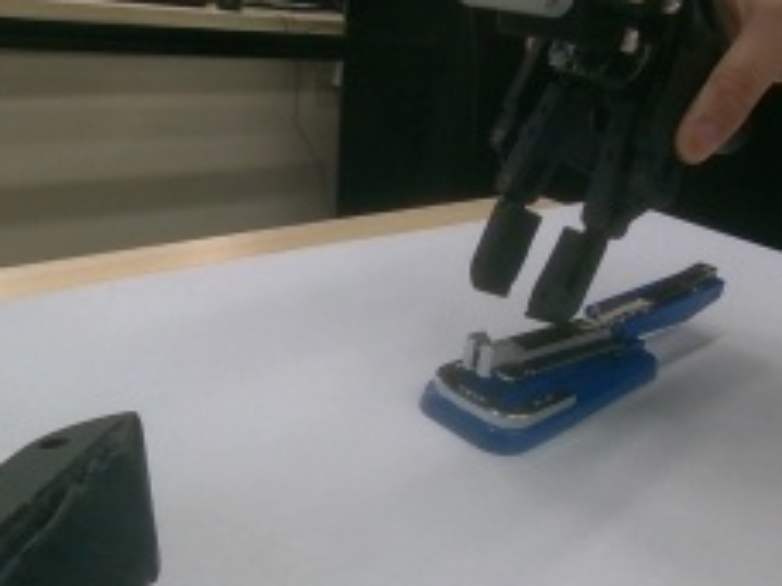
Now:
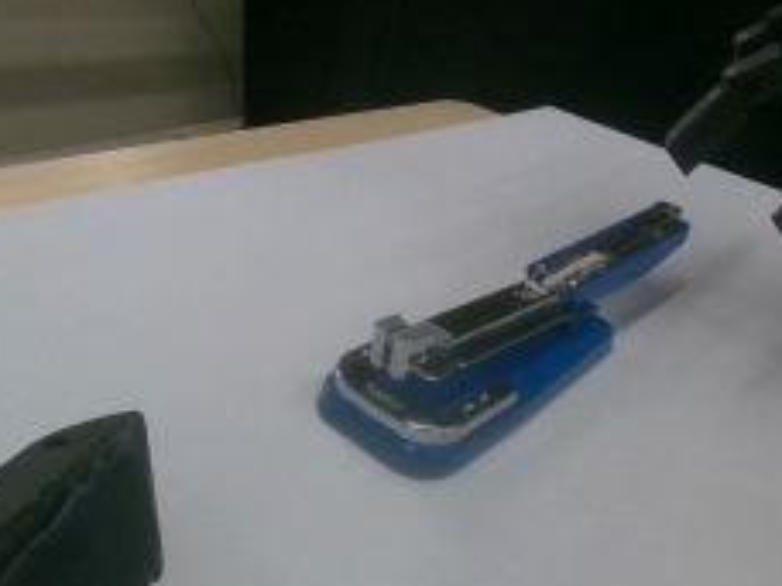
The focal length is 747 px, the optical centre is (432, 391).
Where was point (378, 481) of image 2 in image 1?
[468, 454]
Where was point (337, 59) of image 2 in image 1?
[423, 165]
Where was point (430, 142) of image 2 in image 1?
hidden
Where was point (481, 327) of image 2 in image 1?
[547, 345]
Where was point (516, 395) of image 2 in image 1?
[575, 398]
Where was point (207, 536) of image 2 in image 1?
[344, 480]
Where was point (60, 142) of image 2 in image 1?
[175, 239]
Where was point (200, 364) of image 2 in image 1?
[332, 375]
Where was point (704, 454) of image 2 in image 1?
[729, 450]
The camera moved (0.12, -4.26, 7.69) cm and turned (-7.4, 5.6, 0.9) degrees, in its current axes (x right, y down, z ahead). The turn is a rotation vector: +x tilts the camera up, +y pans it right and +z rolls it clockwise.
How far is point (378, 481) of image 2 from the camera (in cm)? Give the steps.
In image 1: (468, 454)
Lens distortion: small
Corrected for the turn = (468, 454) rotated by (7.4, -5.6, -0.9) degrees = (395, 357)
Parallax in y = 357 - 481 = -124 px
Pixels from centre = 357 - 391 = -34 px
Depth = (focal length * move down - pixels from centre * move ahead) / parallax = (747 * (-4.26) - (-34) * 7.69) / (-124) = (-3182.22 - (-261.46)) / (-124) = -2920.76 / (-124) = 23.6 cm
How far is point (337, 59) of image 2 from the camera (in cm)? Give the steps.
In image 1: (423, 165)
Lens distortion: small
Corrected for the turn = (423, 165) rotated by (7.4, -5.6, -0.9) degrees = (343, 54)
Parallax in x = 343 - 337 = 6 px, too small to triangulate
Depth ~ 143.3 cm
